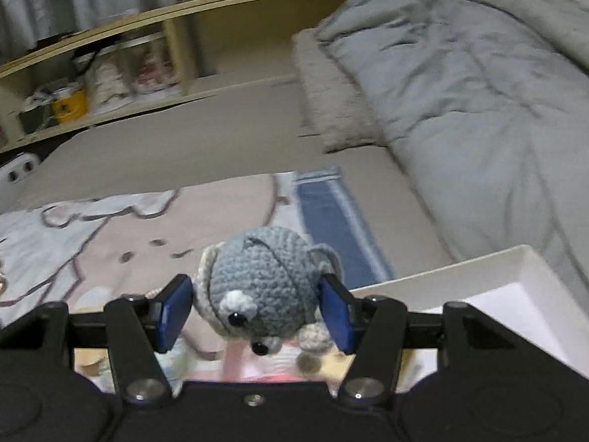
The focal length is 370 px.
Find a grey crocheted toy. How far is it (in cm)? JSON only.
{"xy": [257, 281], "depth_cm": 12.3}
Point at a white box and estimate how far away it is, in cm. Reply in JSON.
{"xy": [509, 284], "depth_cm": 32.1}
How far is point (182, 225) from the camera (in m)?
0.557
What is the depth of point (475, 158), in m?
0.418
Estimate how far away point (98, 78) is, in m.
1.137
